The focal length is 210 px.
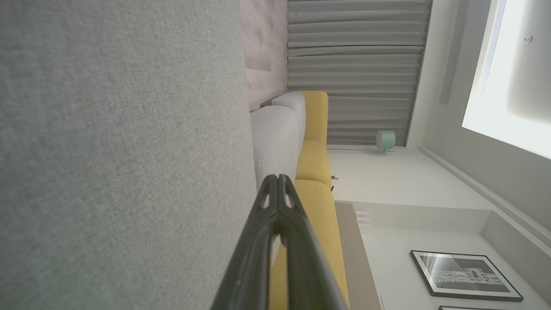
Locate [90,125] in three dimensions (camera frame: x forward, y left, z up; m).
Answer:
(0.099, 0.090, 0.019)

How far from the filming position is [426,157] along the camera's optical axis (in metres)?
3.072

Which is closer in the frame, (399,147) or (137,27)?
(137,27)

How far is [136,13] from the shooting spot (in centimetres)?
12.1

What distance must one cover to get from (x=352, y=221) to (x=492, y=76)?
7.230 ft

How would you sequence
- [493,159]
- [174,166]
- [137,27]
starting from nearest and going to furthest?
[137,27] → [174,166] → [493,159]

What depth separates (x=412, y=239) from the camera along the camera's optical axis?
6.084 feet

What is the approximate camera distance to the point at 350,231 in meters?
1.621

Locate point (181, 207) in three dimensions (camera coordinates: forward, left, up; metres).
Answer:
(0.169, 0.076, -0.035)

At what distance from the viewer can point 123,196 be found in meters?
0.118

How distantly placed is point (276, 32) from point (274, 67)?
0.408 meters

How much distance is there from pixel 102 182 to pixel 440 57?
4043mm

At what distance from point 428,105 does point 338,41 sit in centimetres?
169.3

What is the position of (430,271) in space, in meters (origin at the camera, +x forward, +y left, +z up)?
(1.508, -1.150, -0.797)

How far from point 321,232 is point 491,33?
2817 mm

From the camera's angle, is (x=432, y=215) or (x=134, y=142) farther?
(x=432, y=215)

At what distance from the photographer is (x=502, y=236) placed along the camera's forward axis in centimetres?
166.3

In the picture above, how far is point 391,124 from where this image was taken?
3435 mm

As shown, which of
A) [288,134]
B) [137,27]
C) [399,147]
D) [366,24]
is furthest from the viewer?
[399,147]

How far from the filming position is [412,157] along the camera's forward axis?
305.2 cm

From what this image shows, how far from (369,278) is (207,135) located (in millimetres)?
1382

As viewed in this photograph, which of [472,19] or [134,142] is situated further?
[472,19]

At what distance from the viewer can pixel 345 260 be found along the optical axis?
1351 millimetres
